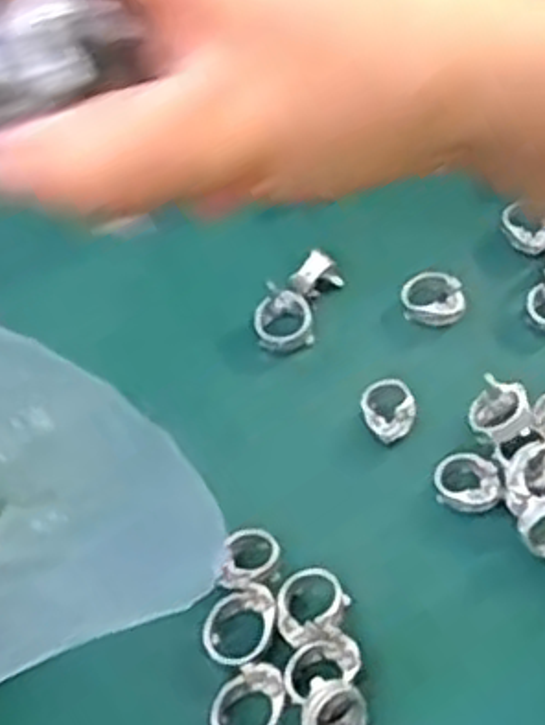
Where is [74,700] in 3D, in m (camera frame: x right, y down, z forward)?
(-0.074, 0.131, 0.441)

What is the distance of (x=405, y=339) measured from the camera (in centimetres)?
49.6

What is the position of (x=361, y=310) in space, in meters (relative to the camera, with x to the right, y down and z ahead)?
(0.044, -0.025, 0.510)

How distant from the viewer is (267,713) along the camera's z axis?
41.0 cm

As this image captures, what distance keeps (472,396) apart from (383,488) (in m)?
0.057

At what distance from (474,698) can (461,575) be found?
4.8cm

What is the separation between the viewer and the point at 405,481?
461 mm

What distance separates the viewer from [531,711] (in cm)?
40.1

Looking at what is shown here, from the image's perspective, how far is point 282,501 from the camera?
1.587ft

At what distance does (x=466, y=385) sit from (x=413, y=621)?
0.353 ft

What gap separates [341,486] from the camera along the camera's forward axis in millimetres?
473

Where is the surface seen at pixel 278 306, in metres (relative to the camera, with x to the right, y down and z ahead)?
(0.005, -0.027, 0.514)

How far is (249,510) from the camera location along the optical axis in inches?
19.23

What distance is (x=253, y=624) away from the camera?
0.432m

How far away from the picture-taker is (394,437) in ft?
1.517
